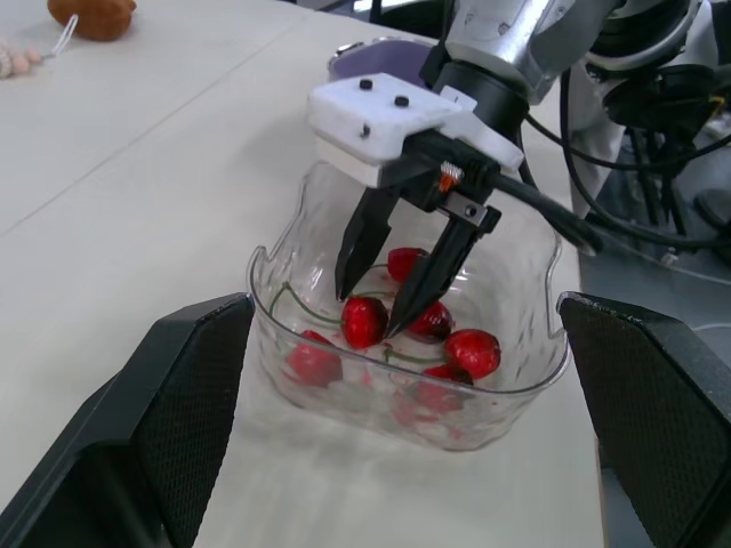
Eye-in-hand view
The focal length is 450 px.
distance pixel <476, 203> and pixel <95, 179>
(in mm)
295
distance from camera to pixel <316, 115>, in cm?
16.6
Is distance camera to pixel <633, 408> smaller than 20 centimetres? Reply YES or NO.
YES
